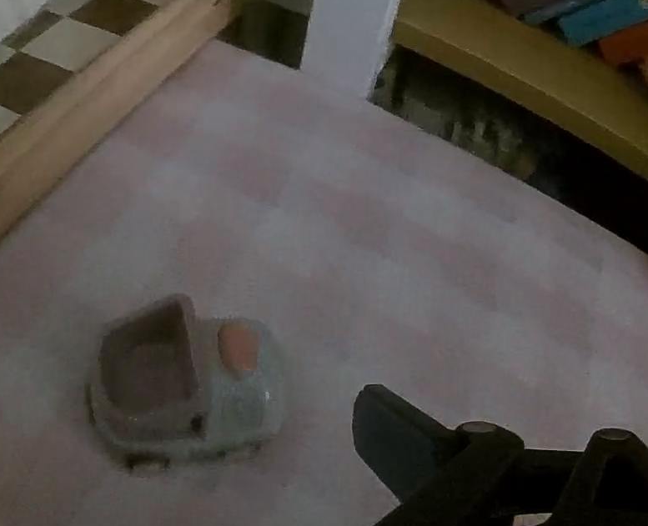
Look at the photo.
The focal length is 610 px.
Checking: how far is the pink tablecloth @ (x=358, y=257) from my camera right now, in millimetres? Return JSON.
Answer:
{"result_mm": 258}
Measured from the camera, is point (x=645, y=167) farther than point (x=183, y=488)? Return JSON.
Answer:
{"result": true}
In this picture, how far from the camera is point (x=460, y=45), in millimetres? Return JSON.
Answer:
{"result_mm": 310}
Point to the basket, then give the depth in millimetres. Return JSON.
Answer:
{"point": null, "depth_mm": null}
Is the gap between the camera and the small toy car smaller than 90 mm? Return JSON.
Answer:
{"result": false}
